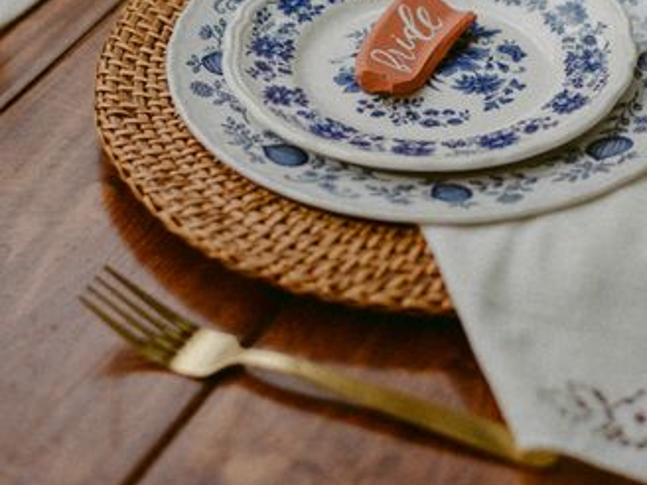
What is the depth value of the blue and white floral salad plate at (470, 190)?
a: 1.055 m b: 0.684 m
a
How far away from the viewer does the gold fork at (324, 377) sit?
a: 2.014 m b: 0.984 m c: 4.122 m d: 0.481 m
b
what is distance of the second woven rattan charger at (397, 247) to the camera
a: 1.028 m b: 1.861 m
a
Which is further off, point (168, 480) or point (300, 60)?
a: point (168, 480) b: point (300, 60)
b
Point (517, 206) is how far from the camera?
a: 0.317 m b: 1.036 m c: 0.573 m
b
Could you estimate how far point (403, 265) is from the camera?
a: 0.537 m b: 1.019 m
b
